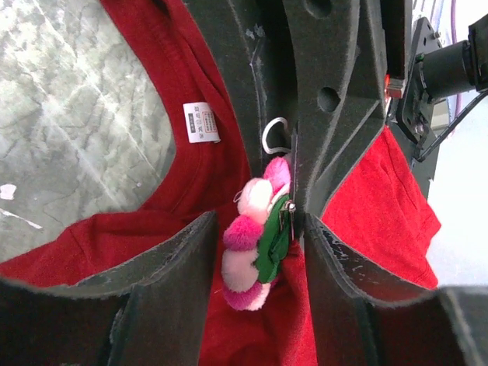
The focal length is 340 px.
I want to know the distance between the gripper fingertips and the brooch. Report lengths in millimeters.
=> 24
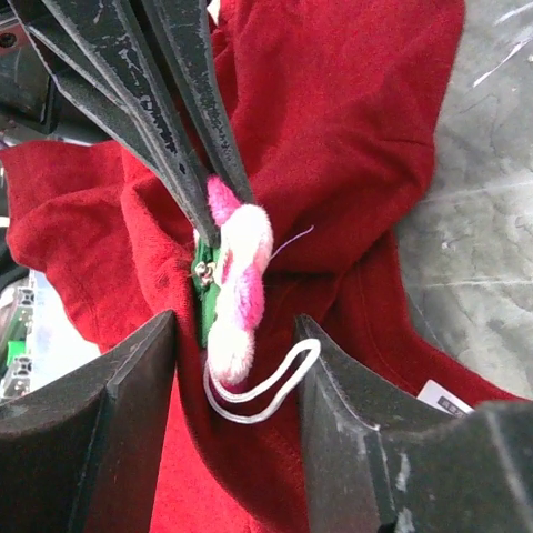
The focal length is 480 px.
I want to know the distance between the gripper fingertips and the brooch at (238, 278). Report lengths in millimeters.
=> 34
